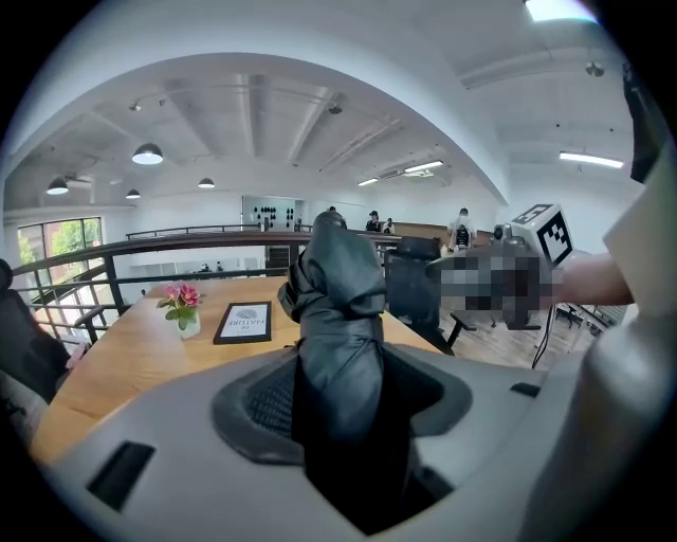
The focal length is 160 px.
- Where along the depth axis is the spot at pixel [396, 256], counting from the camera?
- about 4.0 ft
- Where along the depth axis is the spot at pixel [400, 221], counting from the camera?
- about 18.6 ft
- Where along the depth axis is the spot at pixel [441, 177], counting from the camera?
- about 12.5 ft
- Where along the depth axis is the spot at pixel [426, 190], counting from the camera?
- about 15.3 ft
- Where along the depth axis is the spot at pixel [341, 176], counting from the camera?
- about 20.8 ft
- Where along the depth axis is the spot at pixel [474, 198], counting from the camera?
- about 11.2 ft
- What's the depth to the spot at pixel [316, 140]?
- about 12.5 ft
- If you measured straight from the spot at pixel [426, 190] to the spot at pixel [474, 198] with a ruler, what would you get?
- about 5.4 ft
